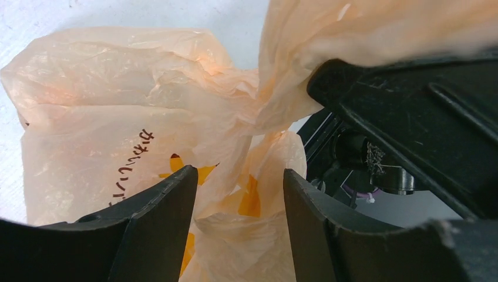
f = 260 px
(1) In this picture, the bag at pixel (137, 103) is left of the gripper or right? Answer in a sentence.
Solution: Measured against the claw, the bag at pixel (137, 103) lies left.
(2) tcp to the bag at pixel (137, 103) along the approach axis, how far
Measure in cm. Answer in a sentence.
Solution: The axial distance from the jaws to the bag at pixel (137, 103) is 6.7 cm.
